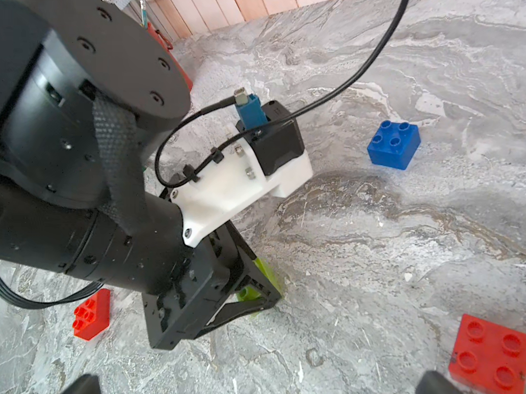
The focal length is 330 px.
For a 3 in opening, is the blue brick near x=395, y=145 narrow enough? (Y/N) Y
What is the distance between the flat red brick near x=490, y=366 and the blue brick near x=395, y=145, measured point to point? 6.4 in
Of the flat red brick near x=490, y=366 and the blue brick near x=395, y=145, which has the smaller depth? I'd say the flat red brick.
